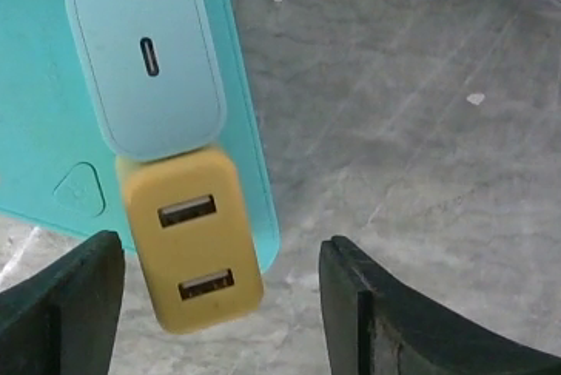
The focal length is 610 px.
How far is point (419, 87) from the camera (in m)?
0.205
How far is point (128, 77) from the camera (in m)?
0.125
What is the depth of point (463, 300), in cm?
22.6
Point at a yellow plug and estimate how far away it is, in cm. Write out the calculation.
Pixel: (182, 201)
Edge pixels: (172, 158), (216, 323)
Apparent size = √((216 − 172)² + (323 − 158)²) = 171 px
True size ≈ 4.0 cm
Depth = focal length × true size / apparent size = 610 × 4.0 / 171 = 14.3 cm
